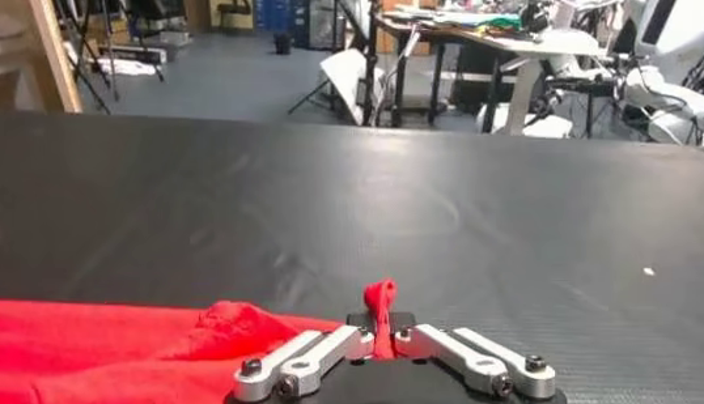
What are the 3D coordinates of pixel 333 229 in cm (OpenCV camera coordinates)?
(-1.4, 2.0, 30.9)

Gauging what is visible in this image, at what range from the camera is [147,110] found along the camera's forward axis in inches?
127.00

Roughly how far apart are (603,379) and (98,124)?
0.51 metres

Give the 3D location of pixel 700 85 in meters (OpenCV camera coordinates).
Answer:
(1.200, -0.400, 1.462)

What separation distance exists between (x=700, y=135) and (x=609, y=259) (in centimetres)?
144.4

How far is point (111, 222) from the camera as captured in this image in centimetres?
30.1

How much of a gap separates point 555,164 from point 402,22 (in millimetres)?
2010

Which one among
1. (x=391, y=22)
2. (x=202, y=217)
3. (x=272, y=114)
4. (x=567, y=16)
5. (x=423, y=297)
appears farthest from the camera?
(x=272, y=114)

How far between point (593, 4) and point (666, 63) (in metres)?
0.43

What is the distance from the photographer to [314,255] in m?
0.28

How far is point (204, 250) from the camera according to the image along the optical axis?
278mm

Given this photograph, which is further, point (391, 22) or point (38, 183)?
point (391, 22)

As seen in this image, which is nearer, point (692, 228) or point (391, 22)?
point (692, 228)

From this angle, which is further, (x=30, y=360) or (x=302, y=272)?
(x=302, y=272)

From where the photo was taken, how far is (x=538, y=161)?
0.44 meters

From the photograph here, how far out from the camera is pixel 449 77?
384.5 centimetres

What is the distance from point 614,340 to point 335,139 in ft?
1.06

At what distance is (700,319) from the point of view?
244 millimetres

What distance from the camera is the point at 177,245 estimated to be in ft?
0.93

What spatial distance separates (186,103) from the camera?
11.220 ft

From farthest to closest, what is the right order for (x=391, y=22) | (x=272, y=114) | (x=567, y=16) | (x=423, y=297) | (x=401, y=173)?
(x=272, y=114) → (x=391, y=22) → (x=567, y=16) → (x=401, y=173) → (x=423, y=297)

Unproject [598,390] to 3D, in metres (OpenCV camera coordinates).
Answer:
(0.117, 0.089, 0.197)

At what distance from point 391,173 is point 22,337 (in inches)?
11.43
